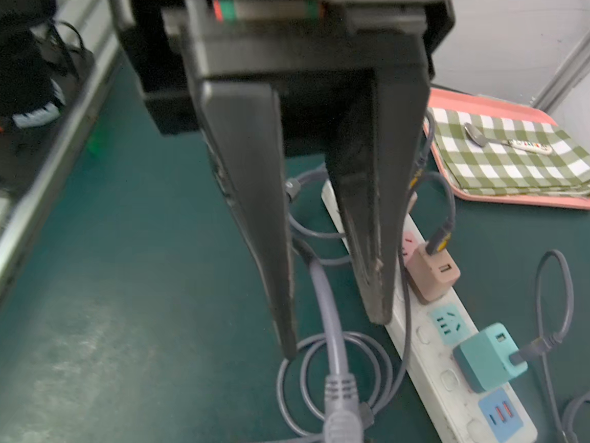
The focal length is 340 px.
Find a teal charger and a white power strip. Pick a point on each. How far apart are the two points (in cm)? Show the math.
Teal charger: pixel (483, 353), depth ≈ 28.6 cm
White power strip: pixel (483, 423), depth ≈ 29.9 cm
Difference across the image ≈ 6.0 cm
Depth difference = 29.9 − 28.6 = 1.3 cm
Total distance = √(difference across the image² + depth difference²) = √(6.0² + 1.3²) = 6.1 cm
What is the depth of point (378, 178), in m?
0.112
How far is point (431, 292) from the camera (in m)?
0.311
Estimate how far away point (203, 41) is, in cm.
8.6
